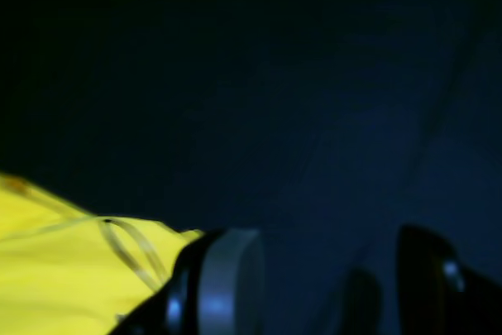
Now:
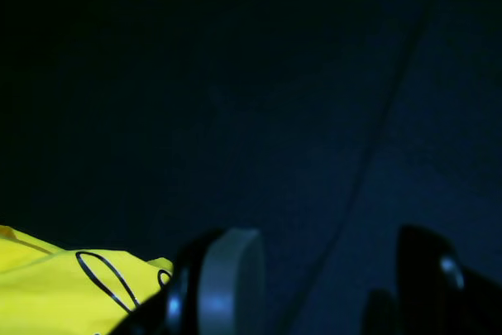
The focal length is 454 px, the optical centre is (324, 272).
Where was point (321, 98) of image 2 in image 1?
[391, 60]
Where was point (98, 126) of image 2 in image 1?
[133, 70]
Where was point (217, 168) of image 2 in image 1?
[268, 133]
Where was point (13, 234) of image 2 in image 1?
[26, 190]
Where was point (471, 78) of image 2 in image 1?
out of view
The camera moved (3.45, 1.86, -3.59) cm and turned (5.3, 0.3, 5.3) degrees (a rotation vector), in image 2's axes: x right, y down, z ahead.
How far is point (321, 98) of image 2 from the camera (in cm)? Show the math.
In image 1: (391, 60)
Lens distortion: small
Corrected for the turn = (391, 60) rotated by (-5.3, -0.3, -5.3) degrees = (369, 104)
Parallax in x = 369 − 321 = 48 px
Pixels from centre = 369 − 324 = 45 px
Depth = (focal length × move right − pixels from centre × move ahead) / parallax = (454 × 3.45 − 45 × (-3.59)) / 48 = (1566.3 − (-161.55)) / 48 = 1727.85 / 48 = 36.0 cm
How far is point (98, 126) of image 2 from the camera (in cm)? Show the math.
In image 1: (133, 70)
Lens distortion: small
Corrected for the turn = (133, 70) rotated by (-5.3, -0.3, -5.3) degrees = (121, 136)
Parallax in x = 121 − 98 = 23 px
Pixels from centre = 121 − 324 = -203 px
Depth = (focal length × move right − pixels from centre × move ahead) / parallax = (454 × 3.45 − (-203) × (-3.59)) / 23 = (1566.3 − 728.77) / 23 = 837.53 / 23 = 36.4 cm
